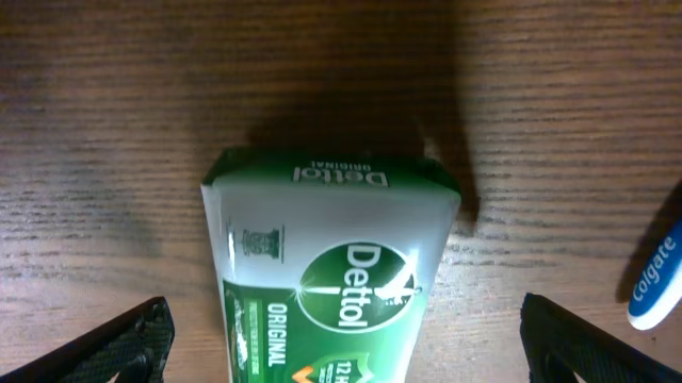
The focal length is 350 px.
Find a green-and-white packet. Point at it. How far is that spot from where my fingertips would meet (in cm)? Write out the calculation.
Where the fingertips would meet: at (337, 317), depth ≈ 9.5 cm
Green-and-white packet: at (330, 225), depth ≈ 7.3 cm
Forward = object depth - fingertip depth = 7.3 - 9.5 = -2.2 cm
Right of the fingertips ≈ -0.1 cm
Down from the fingertips ≈ -2.7 cm
Straight-line distance = √(forward² + right² + down²) = √((-2.2)² + (-0.1)² + (-2.7)²) = 3.5 cm
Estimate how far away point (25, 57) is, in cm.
7.9
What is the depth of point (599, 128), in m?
0.10
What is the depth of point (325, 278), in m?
0.08
